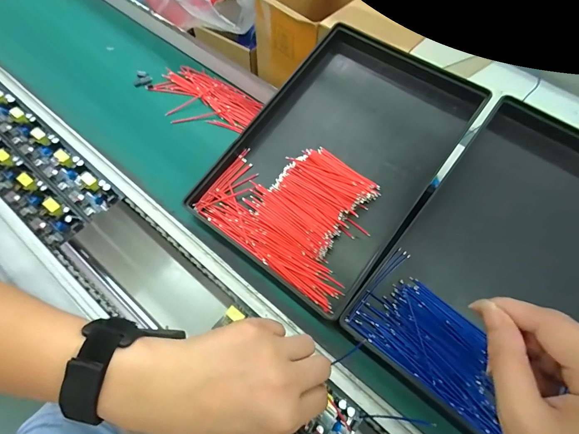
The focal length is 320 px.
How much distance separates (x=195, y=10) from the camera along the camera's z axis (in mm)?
444

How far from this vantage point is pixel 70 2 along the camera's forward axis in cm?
65.0

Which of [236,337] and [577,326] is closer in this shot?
[577,326]

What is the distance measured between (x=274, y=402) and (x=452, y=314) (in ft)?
0.600

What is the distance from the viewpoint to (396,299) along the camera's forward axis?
300 millimetres

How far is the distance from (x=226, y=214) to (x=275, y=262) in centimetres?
7.8

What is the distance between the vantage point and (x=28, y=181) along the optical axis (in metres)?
0.373

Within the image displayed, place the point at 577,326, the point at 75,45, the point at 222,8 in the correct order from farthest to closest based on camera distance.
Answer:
1. the point at 75,45
2. the point at 222,8
3. the point at 577,326

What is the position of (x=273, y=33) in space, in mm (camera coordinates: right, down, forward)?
(-23, -273, 478)

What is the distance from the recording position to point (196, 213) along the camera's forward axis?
13.55 inches

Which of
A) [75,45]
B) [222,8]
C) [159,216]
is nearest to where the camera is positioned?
[159,216]

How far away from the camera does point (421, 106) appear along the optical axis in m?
0.367

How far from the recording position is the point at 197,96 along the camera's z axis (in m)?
0.438

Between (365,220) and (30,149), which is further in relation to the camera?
(30,149)

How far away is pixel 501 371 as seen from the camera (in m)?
0.178

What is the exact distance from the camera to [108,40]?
724 millimetres

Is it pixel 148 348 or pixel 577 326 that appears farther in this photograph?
pixel 148 348

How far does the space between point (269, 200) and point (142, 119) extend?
0.654 metres

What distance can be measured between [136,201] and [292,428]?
0.292 metres

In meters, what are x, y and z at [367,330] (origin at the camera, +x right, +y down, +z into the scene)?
(0.072, 0.105, 0.297)

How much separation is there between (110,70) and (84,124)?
6.04 inches

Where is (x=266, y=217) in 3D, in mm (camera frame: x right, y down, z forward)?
(-24, 1, 330)

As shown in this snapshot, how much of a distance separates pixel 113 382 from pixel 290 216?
196 mm
